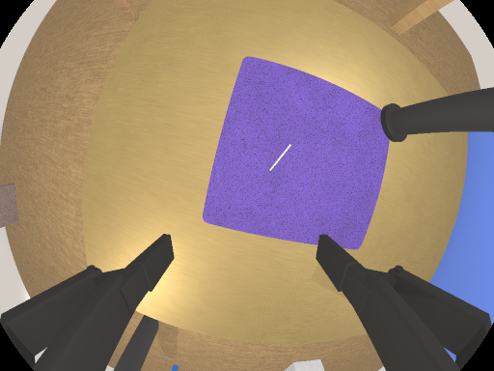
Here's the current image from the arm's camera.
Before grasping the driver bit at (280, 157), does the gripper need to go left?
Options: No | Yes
No

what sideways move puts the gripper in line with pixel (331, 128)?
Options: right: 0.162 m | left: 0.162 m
right: 0.162 m

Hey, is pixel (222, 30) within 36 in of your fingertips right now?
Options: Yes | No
Yes

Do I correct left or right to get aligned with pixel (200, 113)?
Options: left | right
left

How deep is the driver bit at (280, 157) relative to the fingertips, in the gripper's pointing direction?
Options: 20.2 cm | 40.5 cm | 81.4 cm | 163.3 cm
20.2 cm

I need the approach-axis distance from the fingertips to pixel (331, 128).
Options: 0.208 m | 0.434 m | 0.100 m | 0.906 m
0.208 m

